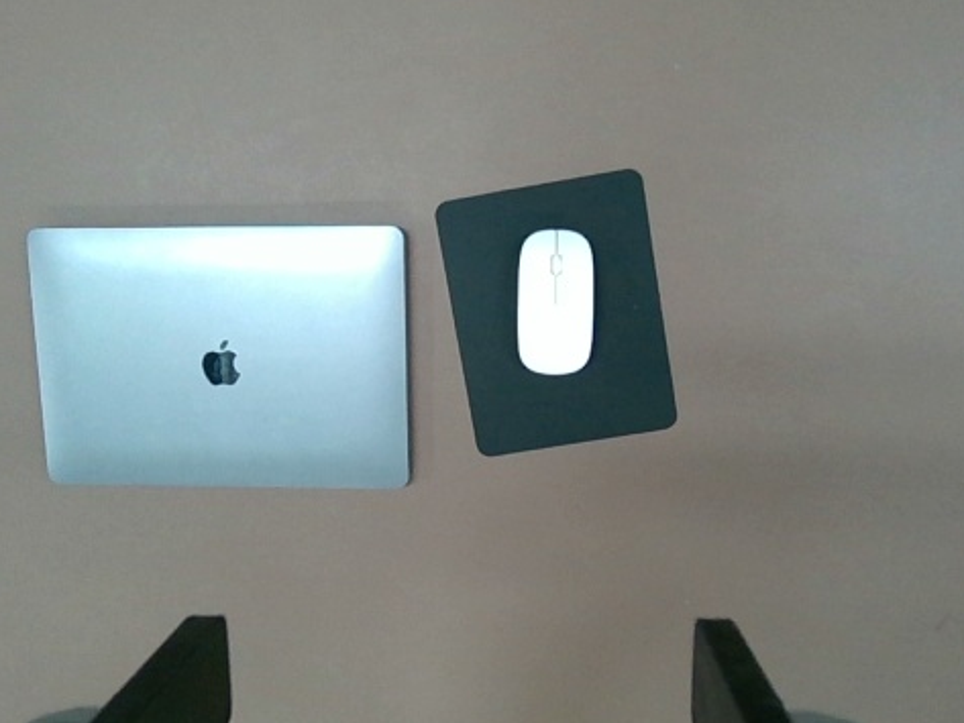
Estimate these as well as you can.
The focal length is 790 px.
The breadth of the mouse at 555,261 is about 5.7 cm.
The longest side of the mouse at 555,261 is approximately 11.2 cm.
